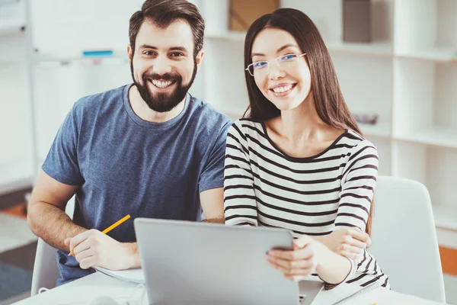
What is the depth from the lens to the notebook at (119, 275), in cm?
160.7
